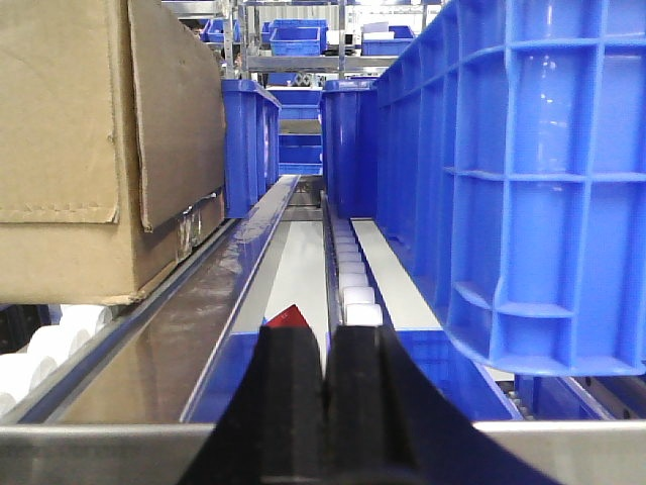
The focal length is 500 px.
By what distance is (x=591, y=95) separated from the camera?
7.50 inches

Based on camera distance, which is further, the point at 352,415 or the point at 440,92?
the point at 440,92

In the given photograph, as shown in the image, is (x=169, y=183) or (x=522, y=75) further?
(x=169, y=183)

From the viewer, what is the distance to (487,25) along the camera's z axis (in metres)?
0.214

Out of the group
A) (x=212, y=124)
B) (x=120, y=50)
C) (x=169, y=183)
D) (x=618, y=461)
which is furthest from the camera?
(x=212, y=124)

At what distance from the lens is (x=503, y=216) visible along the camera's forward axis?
0.693 feet

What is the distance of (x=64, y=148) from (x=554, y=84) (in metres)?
0.263

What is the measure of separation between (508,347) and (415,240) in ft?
0.471

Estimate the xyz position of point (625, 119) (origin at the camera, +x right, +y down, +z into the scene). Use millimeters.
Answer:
(120, -43, 200)

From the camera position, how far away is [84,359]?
0.863 feet

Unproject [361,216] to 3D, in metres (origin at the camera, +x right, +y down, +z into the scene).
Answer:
(0.055, -0.014, 0.705)

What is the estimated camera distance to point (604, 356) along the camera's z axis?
0.722 feet

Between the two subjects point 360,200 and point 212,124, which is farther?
point 360,200

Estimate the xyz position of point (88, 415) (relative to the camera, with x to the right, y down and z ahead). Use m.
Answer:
(-0.094, 0.076, 0.201)

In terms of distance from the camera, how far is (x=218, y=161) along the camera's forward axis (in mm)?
574

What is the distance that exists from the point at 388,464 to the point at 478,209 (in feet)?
0.584

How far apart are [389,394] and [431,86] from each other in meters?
0.250

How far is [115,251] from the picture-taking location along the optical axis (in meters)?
0.312

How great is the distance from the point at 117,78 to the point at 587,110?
0.814 ft

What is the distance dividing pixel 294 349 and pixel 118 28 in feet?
0.874

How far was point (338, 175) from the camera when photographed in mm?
654

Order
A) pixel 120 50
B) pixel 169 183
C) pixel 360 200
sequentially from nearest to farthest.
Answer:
pixel 120 50 → pixel 169 183 → pixel 360 200

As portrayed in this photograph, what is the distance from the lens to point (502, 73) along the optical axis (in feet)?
0.667
